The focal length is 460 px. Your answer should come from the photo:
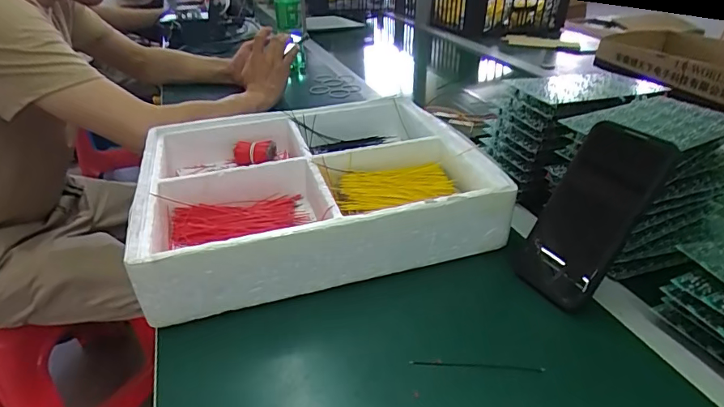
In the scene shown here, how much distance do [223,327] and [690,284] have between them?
40.6 centimetres

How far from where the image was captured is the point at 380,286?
1.547 feet

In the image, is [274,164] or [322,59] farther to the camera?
[322,59]

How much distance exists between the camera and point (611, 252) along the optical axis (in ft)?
1.328

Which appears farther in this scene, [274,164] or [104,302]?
[104,302]

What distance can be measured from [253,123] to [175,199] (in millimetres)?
193

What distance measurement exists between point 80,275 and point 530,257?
72.4 cm

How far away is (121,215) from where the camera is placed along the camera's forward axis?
1.017 meters

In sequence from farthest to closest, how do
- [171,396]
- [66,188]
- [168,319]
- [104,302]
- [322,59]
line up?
[322,59] > [66,188] > [104,302] > [168,319] > [171,396]

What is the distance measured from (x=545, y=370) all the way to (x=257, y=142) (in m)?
0.476

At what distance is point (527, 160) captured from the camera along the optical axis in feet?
1.844

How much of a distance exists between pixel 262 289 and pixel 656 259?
398 mm

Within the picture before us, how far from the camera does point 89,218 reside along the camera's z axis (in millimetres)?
991

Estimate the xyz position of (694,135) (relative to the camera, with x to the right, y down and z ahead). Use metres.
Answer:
(0.323, -0.066, 0.447)

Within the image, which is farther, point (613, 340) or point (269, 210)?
point (269, 210)

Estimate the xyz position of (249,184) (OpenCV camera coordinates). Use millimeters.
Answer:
(-133, -22, 542)

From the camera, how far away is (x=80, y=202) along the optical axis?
1.028m

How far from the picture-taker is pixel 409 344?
0.401 m

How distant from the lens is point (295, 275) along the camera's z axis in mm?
439

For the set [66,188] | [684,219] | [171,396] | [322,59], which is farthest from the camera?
[322,59]

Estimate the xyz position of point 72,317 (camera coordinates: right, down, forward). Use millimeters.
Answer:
(-511, 201, 813)

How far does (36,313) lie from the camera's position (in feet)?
2.656

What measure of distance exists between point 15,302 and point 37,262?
0.084 metres
